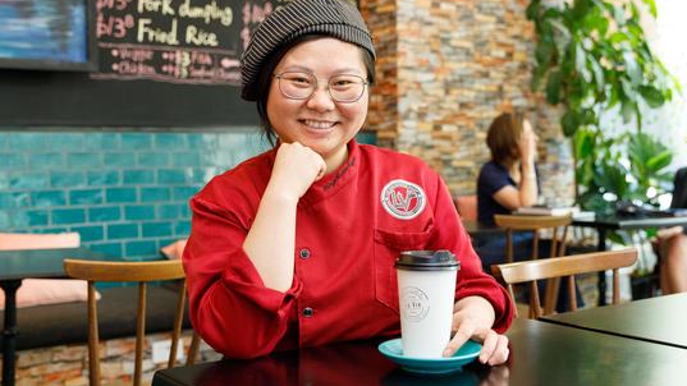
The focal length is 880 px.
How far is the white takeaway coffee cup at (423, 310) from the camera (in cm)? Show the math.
Edge pixels: (428, 250), (428, 358)
Actual size ≈ 14.9 cm
Size in the image = 358 - 250 = 108 px
Depth = focal length × actual size / size in the image = 880 × 14.9 / 108 = 121.4 cm
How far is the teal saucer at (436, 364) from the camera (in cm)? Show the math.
Edge pixels: (377, 348), (480, 351)
Actual size ≈ 14.5 cm
Size in the image = √((480 - 377)² + (351 - 348)²) = 103 px
Depth = focal length × actual size / size in the image = 880 × 14.5 / 103 = 123.9 cm
